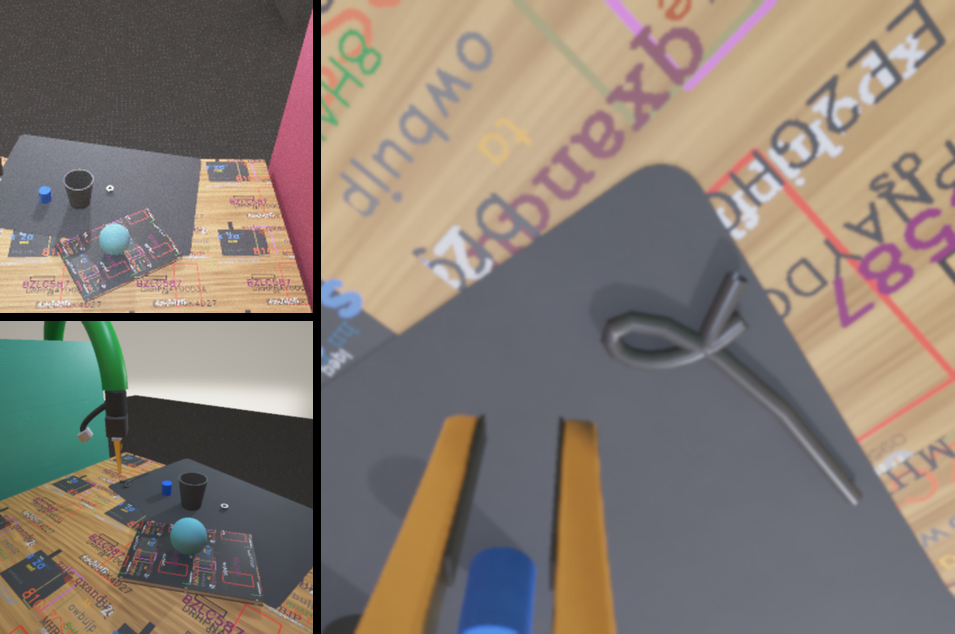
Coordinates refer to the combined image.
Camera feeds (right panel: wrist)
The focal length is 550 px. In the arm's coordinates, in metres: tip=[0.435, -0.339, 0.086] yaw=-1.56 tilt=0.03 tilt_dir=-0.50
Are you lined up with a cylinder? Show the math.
Cylinder: at (498, 593)
Where the gripper would land: (540, 293)
Error right in the picture: about -0.014 m
Error up in the picture: about -0.111 m
Picture right, in the arm's axes = (cos(yaw), sin(yaw)) = (cos(-1.56), sin(-1.56)) = (0.011, -1.000)
Picture up, in the arm's axes = (-sin(yaw), cos(yaw)) = (1.000, 0.011)
Move = error right * picture right + error up * picture up = -0.014 * (0.011, -1.000) + (-0.111) * (1.000, 0.011) = (-0.111, 0.013) m
New position = tip + move = (0.435, -0.339) + (-0.111, 0.013) = (0.324, -0.326) m
Distance to move = sqrt((-0.111)^2 + 0.013^2) = 0.112 m
Lined up (within 0.02 m)? 0.112 >= 0.02, so no
